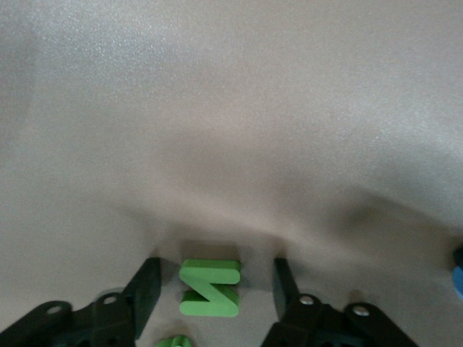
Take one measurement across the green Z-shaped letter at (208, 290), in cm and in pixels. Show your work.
True size ≈ 3.1 cm
Endpoints: (208, 315), (210, 260)
Size in pixels = √((210 − 208)² + (315 − 260)²) = 55 px
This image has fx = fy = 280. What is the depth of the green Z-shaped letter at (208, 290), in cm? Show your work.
Depth = focal length × true size ÷ size in pixels = 280 × 3.1 ÷ 55 = 15.8 cm
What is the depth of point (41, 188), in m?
0.14
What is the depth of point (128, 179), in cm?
14.0
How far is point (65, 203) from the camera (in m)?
0.14
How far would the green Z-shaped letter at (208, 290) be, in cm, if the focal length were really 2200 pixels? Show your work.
Depth = focal length × true size ÷ size in pixels = 2200 × 3.1 ÷ 55 = 124.0 cm
